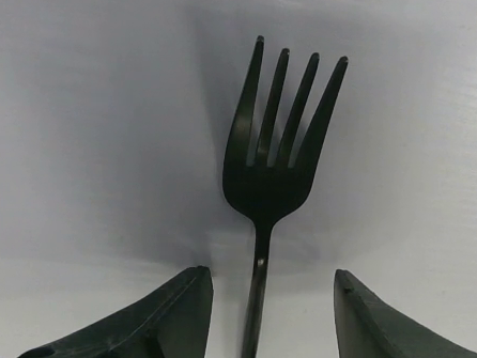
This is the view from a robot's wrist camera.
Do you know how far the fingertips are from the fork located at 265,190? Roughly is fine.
4cm
